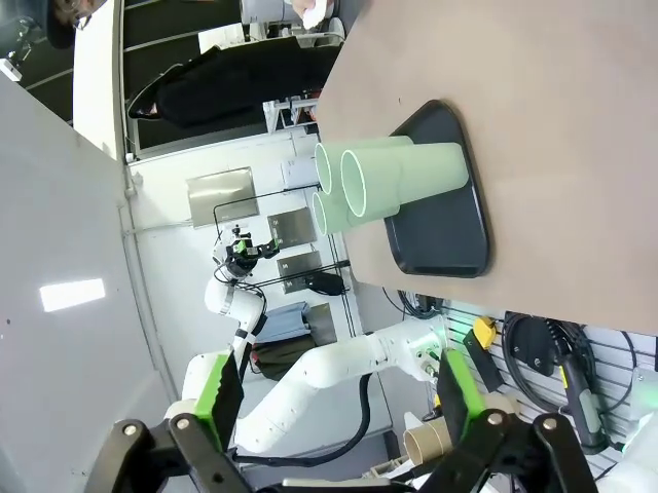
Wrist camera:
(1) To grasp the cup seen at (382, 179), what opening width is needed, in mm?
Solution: About 72 mm across.
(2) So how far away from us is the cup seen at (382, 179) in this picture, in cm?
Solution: Maybe 42.9 cm.
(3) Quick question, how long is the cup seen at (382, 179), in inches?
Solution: Roughly 6.7 in at its longest.
